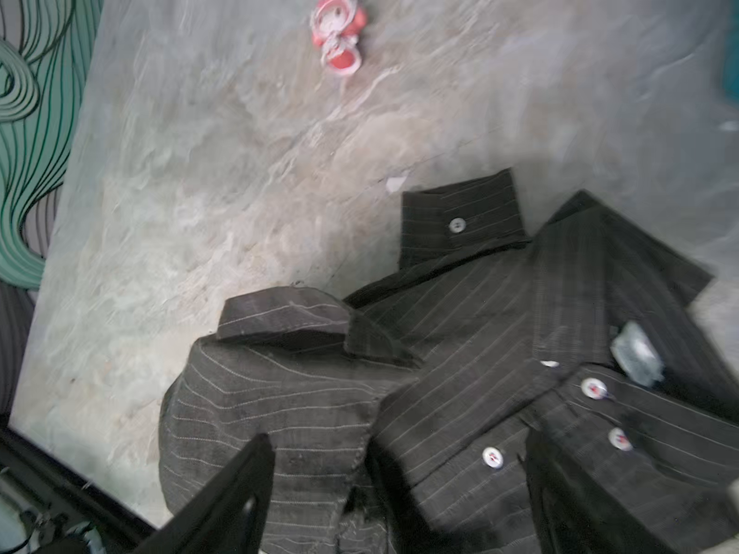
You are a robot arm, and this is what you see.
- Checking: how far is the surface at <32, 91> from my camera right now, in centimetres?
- 51.4 cm
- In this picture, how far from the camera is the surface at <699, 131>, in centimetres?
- 20.5 cm
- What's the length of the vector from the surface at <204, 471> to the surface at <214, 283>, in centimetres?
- 21.1 cm
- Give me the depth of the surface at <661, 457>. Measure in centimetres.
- 19.4 cm
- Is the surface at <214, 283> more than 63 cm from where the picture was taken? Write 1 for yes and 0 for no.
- 0
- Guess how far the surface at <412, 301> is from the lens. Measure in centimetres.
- 26.0 cm
